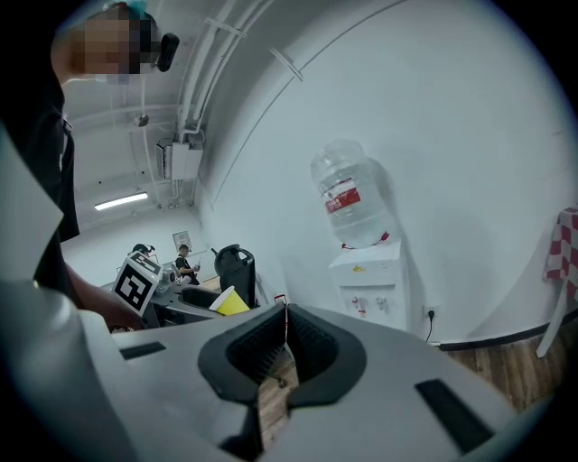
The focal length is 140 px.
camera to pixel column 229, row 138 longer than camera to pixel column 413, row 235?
yep
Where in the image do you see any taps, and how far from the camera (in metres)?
column 379, row 303, 0.442 m
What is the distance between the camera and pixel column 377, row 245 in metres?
0.490
